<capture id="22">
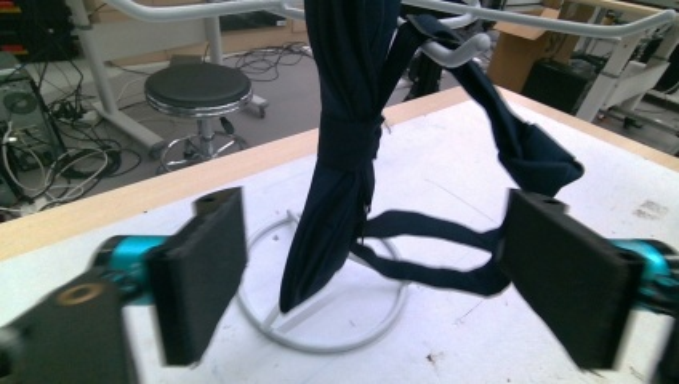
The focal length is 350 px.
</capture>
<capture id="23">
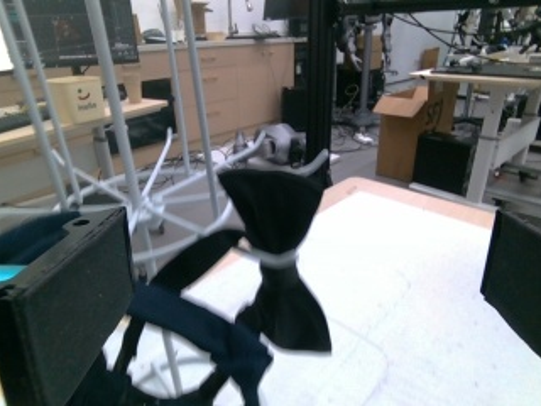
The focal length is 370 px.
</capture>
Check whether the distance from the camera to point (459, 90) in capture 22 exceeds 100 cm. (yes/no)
No.
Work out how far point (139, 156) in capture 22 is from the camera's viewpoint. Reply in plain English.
Looking through the camera, point (139, 156) in capture 22 is about 145.2 cm away.
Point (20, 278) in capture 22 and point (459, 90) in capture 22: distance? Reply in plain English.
Point (459, 90) in capture 22 lies at a distance from point (20, 278) in capture 22 of about 66.8 cm.
